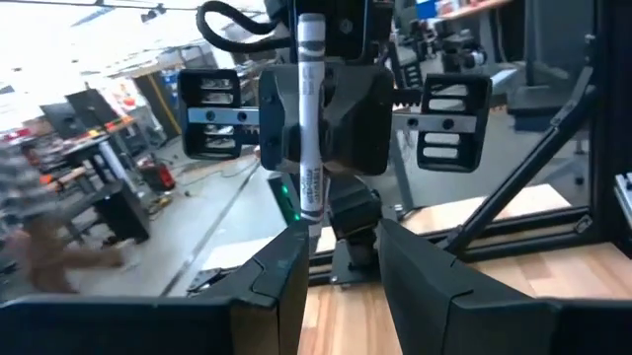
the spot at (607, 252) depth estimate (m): 0.4
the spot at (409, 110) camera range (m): 0.2
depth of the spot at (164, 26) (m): 4.6
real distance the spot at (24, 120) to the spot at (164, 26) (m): 2.2
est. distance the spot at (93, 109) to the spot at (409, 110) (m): 4.7
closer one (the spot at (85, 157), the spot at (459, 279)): spot at (459, 279)
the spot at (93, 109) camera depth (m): 3.9
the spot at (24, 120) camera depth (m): 4.0
